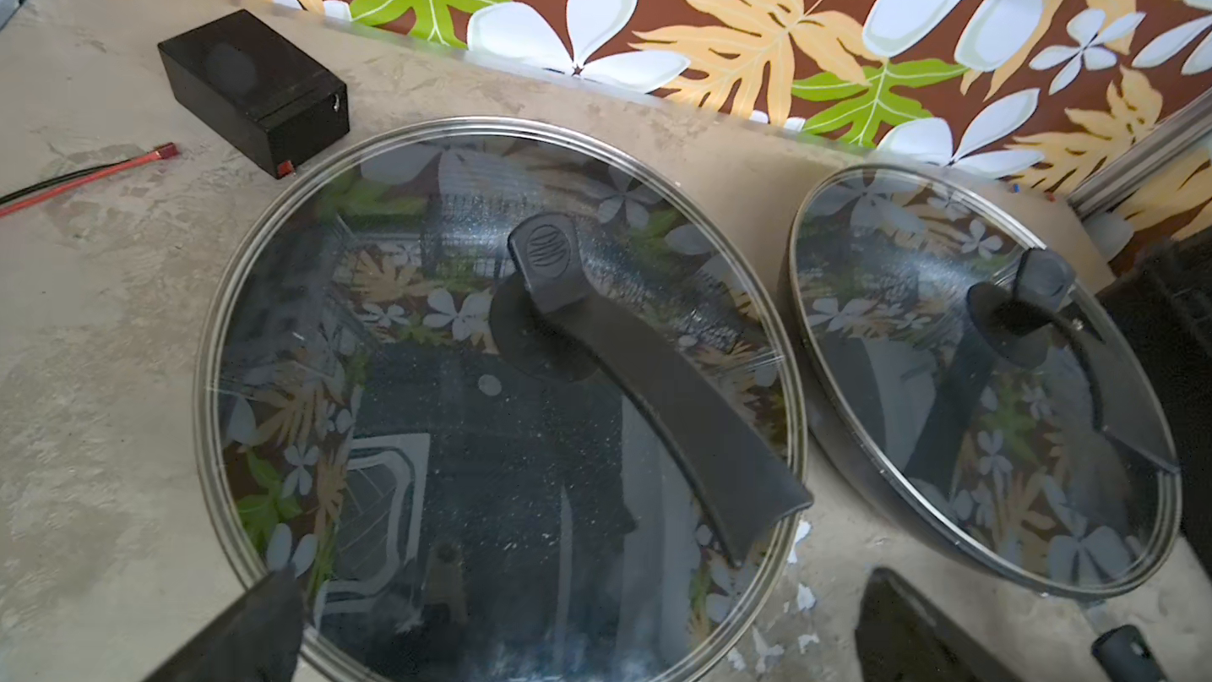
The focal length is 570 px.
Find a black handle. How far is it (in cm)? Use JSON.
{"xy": [747, 487], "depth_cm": 19.1}
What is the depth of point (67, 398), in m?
0.299
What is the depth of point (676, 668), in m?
0.242
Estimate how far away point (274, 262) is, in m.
0.285
